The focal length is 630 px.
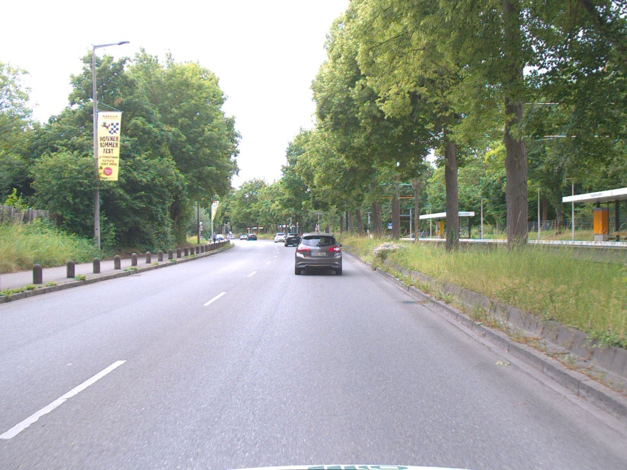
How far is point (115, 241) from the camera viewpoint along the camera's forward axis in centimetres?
4153

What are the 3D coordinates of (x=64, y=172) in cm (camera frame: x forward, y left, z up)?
(3408, 1334, 320)

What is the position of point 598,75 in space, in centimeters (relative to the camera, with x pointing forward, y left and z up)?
(1112, -506, 270)

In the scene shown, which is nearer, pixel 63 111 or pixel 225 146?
pixel 63 111

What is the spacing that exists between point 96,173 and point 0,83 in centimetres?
853

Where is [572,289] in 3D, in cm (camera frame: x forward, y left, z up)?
(823, -339, -68)

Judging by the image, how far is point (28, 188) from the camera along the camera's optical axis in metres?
39.8

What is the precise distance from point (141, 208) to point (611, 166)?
3072 centimetres

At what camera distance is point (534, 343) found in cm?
808

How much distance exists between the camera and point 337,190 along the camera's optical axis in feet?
134

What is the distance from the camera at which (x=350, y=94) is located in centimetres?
2191

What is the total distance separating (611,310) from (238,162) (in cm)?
5401

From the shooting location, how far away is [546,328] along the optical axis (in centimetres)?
839

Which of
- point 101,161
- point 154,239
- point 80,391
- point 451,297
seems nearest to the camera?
point 80,391

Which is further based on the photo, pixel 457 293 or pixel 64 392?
pixel 457 293

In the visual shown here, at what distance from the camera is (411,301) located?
1490 centimetres

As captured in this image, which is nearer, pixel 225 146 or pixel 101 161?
pixel 101 161

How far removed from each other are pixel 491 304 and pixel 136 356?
241 inches

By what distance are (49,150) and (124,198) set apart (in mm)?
4876

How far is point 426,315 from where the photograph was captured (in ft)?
40.1

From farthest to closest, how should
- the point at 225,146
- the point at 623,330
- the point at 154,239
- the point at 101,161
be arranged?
the point at 225,146, the point at 154,239, the point at 101,161, the point at 623,330

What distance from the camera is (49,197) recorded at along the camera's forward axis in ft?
111

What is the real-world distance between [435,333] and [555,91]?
5358 mm
